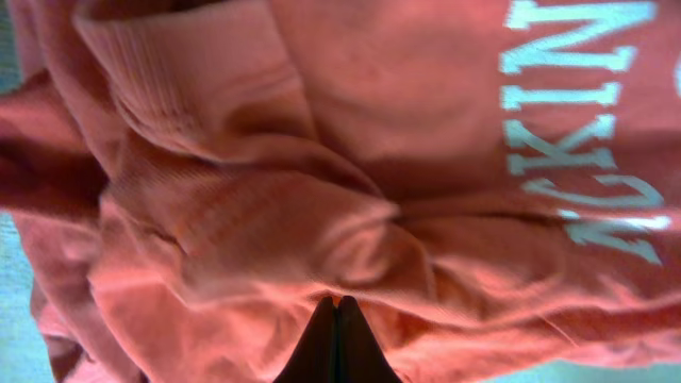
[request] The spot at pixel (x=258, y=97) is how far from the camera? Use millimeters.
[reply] 105
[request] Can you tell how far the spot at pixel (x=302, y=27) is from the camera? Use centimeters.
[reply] 10
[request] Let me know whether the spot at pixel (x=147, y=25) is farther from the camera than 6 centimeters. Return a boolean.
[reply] True
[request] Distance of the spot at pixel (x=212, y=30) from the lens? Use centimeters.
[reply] 9
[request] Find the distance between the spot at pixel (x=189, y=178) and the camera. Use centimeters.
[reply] 10
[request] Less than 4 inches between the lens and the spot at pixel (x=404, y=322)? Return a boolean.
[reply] False
